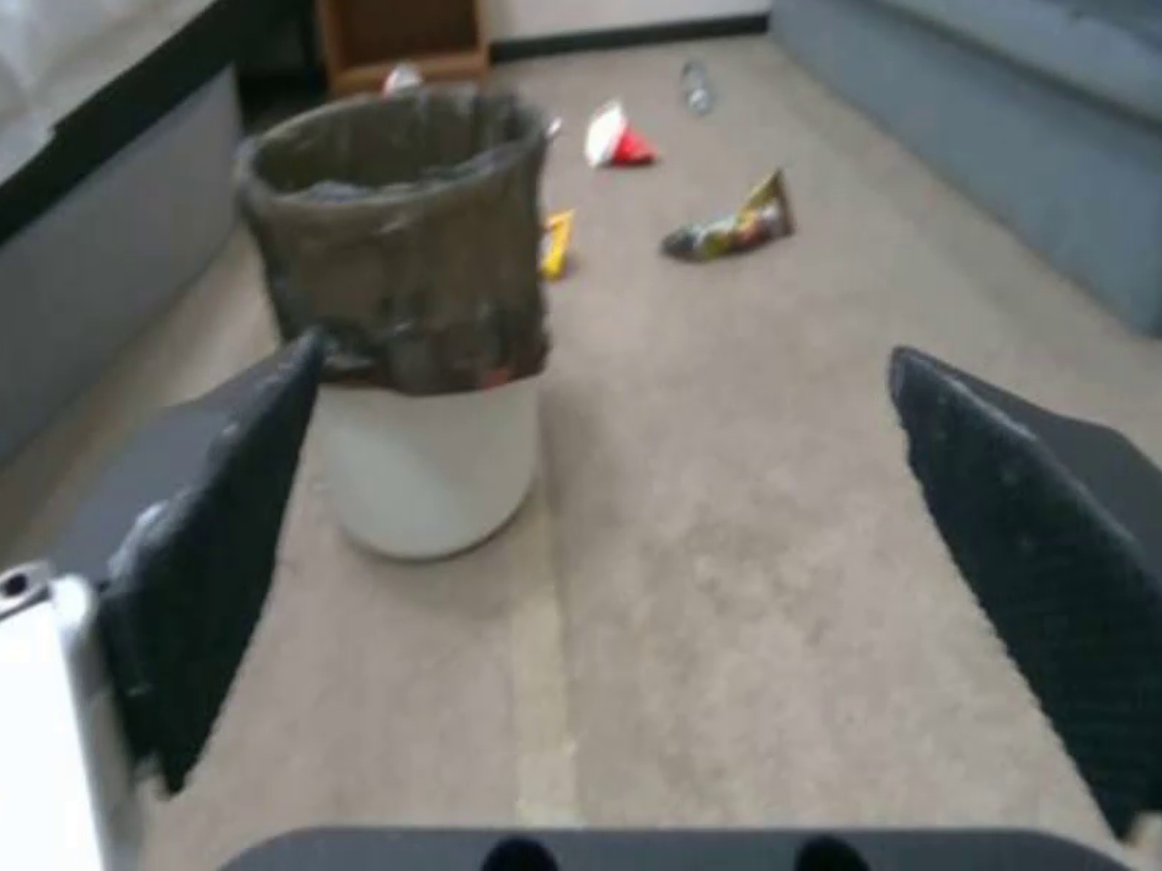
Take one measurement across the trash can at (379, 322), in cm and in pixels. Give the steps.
Actual size ≈ 20.2 cm
Opposite edges: (278, 322), (545, 322)
Apparent size = 545 − 278 = 267 px
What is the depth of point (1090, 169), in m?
0.81
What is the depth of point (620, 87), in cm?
166.4
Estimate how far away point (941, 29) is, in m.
1.08
